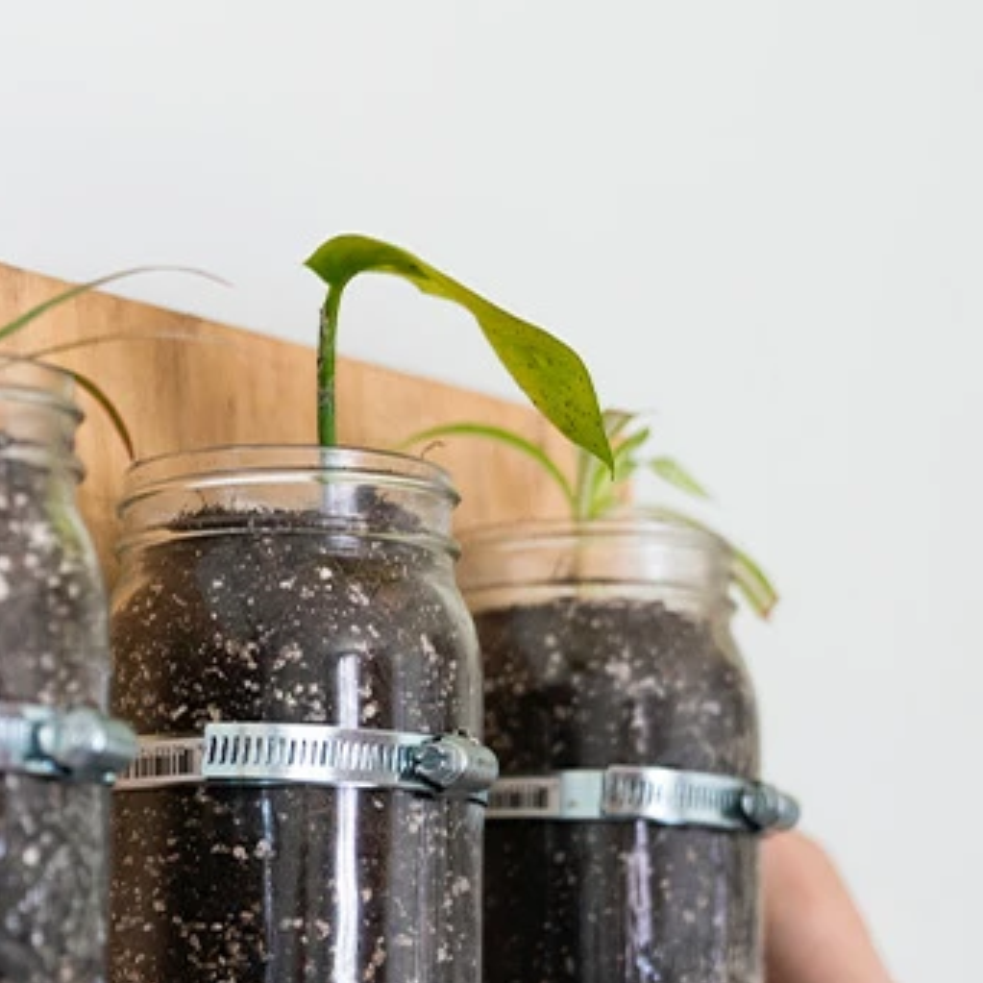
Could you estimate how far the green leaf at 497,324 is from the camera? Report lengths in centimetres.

85.0 cm

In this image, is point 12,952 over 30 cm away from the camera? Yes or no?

yes

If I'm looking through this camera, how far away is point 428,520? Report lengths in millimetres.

881 mm

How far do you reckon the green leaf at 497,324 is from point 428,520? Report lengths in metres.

0.055 m

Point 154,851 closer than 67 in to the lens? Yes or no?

yes

